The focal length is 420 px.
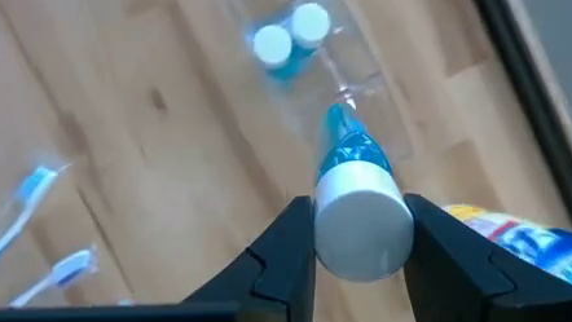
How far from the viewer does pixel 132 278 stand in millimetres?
340

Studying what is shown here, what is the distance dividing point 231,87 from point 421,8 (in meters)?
0.171

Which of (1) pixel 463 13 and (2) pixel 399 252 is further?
(1) pixel 463 13

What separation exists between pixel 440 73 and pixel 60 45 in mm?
300

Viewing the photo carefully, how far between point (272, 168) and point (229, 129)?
46 millimetres

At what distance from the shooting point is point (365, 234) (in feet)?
0.291

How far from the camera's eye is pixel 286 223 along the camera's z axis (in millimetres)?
88

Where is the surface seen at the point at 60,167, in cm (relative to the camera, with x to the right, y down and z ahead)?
(-16.8, 0.4, 33.0)

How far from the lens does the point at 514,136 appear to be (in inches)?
13.80

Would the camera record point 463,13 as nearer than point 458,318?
No

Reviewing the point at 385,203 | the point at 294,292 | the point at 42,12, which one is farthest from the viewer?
the point at 42,12

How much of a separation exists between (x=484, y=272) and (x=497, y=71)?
1.100 feet

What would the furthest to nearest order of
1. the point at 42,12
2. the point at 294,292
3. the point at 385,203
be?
the point at 42,12 > the point at 385,203 > the point at 294,292

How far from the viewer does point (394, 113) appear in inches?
13.46

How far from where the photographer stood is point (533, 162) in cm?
35.3

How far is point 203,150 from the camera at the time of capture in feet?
1.104

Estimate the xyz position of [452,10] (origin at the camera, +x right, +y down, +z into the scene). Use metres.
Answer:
(0.141, -0.127, 0.339)

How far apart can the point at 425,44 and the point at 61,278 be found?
1.119 ft

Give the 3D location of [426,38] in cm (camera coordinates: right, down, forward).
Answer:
(11.8, -10.3, 34.0)

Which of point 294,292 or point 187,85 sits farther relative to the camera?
point 187,85

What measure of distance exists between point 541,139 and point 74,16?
38.8 cm

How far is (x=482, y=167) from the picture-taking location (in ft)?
1.150

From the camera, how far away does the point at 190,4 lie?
329 millimetres
